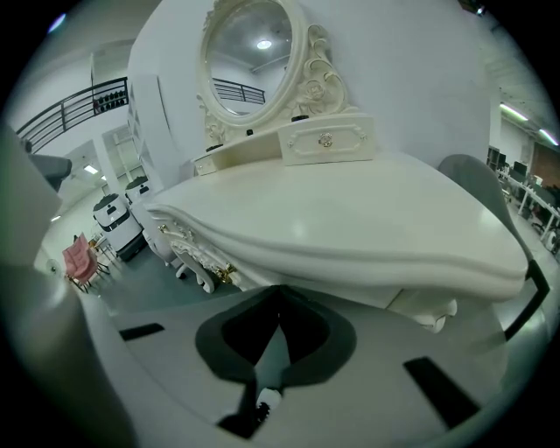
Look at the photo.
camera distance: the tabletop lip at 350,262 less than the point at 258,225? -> yes
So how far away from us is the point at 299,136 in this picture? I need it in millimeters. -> 206 mm
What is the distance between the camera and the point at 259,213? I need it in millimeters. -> 102 mm
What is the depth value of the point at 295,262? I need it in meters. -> 0.065 m
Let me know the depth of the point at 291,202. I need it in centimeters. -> 10.7 cm
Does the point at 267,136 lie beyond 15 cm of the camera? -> yes
